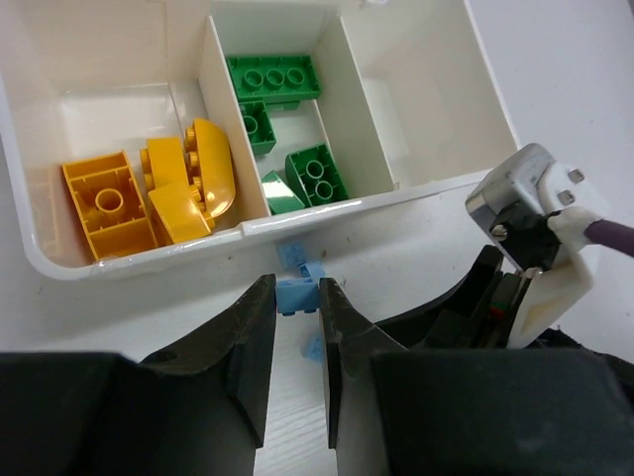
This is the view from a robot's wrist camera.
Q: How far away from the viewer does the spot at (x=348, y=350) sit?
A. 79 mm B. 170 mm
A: A
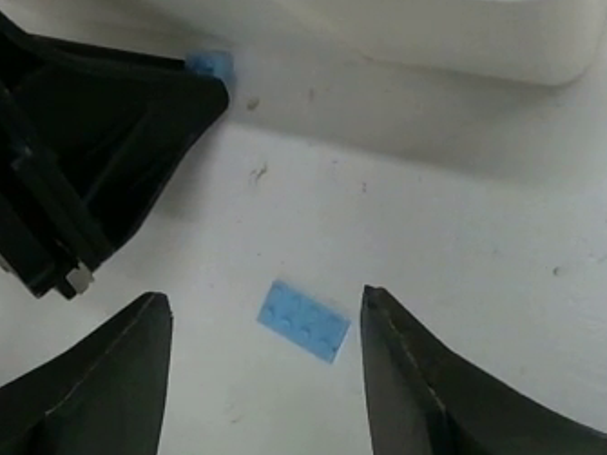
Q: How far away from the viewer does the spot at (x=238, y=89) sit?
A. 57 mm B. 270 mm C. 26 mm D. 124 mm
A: B
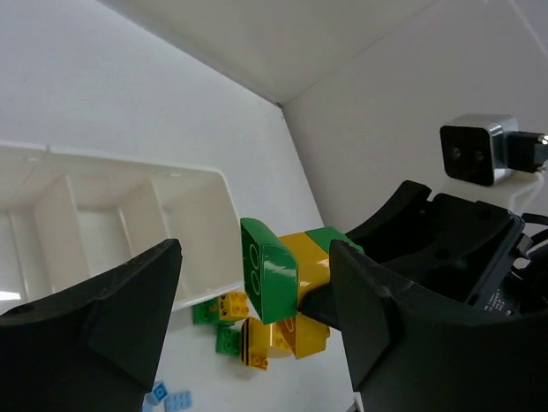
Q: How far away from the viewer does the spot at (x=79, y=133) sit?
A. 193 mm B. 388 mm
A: B
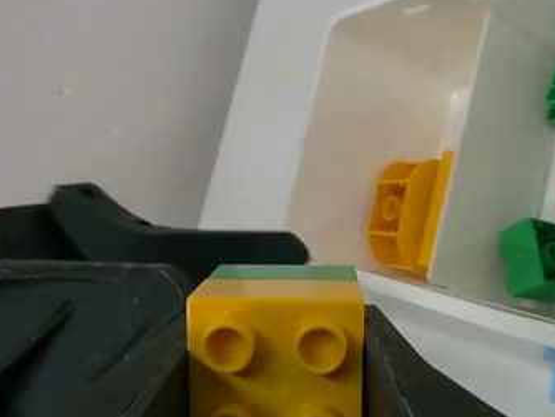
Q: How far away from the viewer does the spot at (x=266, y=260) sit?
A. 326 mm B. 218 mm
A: B
